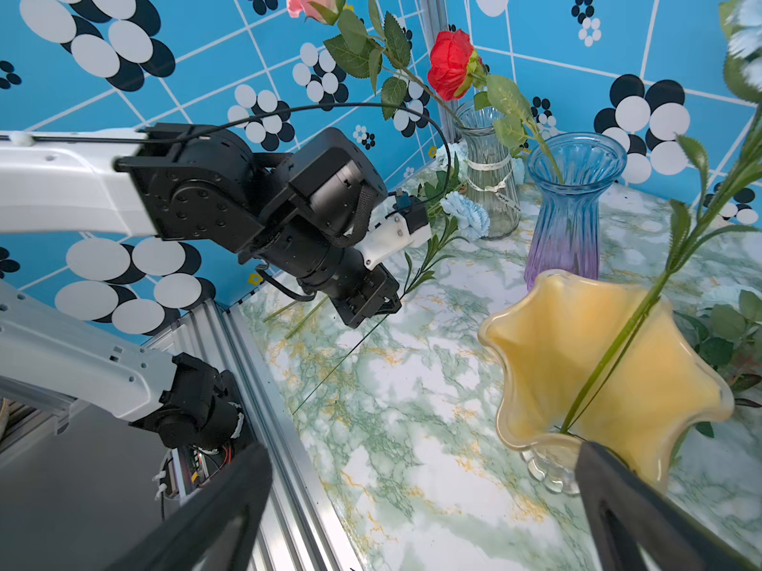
[request] Within the frame, could more equal-width items be lined up side by side to the right of the purple vase seen at (589,155) than to its left?
[reply] No.
[request] Would a camera move just long enough to touch the red rose seen at (452,56) be too short to touch the yellow vase seen at (551,336)?
[reply] No.
[request] Sweeping sideways from the photo's centre, which direction gets you to the edge without ever passing the purple vase seen at (589,155), right or left?
[reply] Left.
[request] Suppose a sound pulse were emitted from the camera. Which would it hit sooner, the red rose seen at (452,56) or the yellow vase seen at (551,336)?
[reply] The yellow vase.
